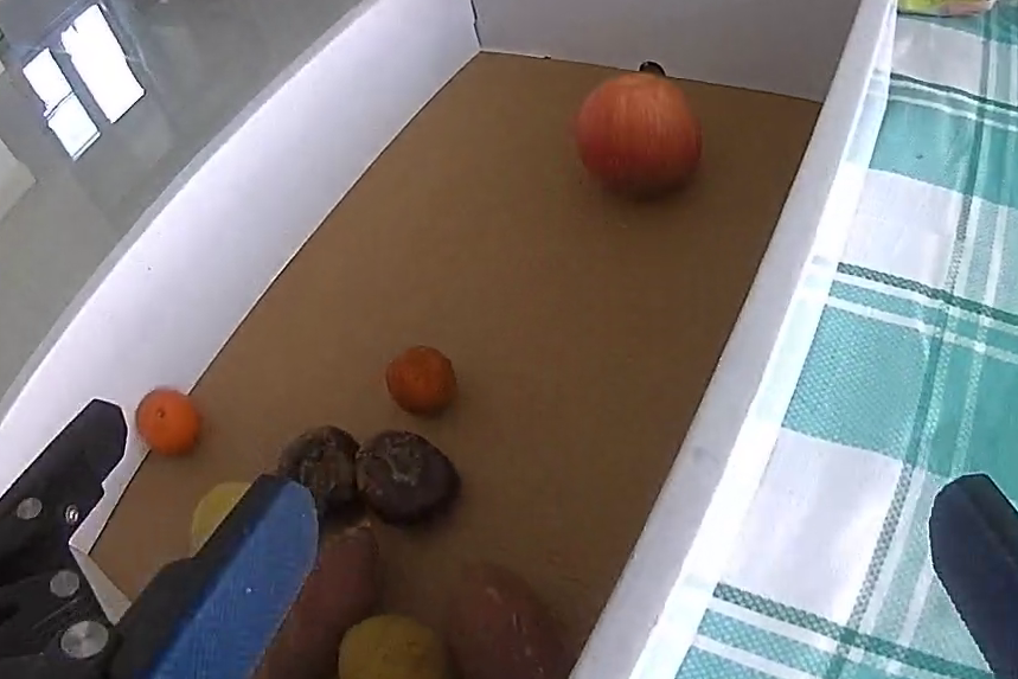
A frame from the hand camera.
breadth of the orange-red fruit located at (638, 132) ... 65 millimetres
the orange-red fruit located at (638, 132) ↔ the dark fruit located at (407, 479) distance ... 208 millimetres
